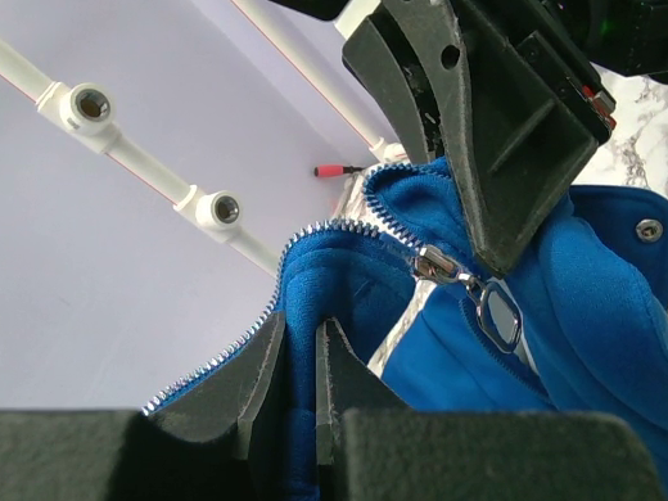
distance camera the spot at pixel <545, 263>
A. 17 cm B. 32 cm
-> A
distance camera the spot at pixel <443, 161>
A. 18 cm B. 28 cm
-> A
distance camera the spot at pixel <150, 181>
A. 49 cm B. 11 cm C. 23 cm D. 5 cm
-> A
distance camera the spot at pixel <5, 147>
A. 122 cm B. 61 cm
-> B
